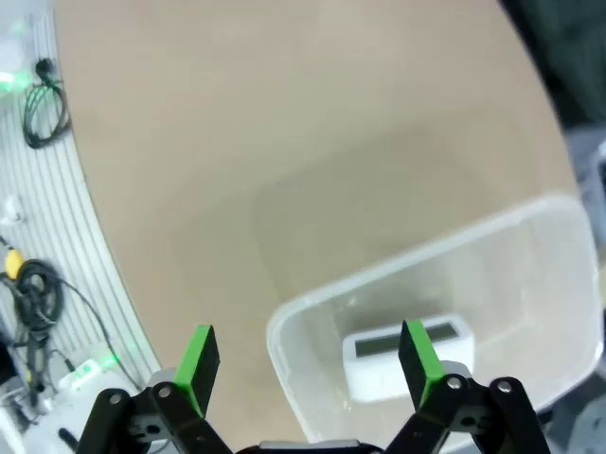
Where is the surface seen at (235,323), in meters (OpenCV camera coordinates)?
(-0.083, 0.109, 0.403)

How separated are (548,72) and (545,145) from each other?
0.24 metres

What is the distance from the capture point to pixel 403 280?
37.7 centimetres

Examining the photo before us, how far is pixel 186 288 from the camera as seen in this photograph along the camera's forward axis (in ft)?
1.33

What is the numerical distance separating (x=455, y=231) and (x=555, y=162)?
165 mm

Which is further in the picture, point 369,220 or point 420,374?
point 369,220

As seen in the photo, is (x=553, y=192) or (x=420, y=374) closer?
(x=420, y=374)

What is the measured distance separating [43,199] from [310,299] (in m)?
0.62

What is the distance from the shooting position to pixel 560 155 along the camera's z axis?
0.34 m

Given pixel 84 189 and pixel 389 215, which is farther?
pixel 84 189

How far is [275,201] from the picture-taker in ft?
1.25

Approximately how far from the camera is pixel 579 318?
0.28 meters

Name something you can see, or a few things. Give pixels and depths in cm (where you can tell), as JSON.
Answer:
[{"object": "bare clock", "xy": [379, 373], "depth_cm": 31.5}, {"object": "tub", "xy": [294, 331]}]

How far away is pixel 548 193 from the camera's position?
34.6cm

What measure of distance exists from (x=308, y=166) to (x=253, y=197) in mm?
70

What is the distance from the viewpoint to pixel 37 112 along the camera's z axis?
545 millimetres

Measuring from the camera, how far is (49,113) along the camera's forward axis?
0.54 meters

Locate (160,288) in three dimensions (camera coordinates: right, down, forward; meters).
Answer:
(-0.182, 0.069, 0.409)
